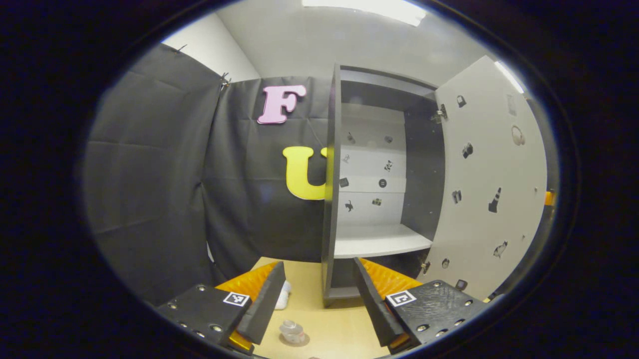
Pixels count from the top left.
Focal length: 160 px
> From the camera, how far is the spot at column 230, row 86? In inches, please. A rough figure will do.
33 in.
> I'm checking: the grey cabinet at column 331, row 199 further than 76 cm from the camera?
No
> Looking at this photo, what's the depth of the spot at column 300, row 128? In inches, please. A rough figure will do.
Looks like 34 in.
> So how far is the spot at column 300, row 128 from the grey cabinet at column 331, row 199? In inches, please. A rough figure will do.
Just about 25 in.
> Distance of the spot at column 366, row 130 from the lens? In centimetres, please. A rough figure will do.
About 68 cm from the camera.
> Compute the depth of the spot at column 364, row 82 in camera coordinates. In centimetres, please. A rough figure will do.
It's about 39 cm away.
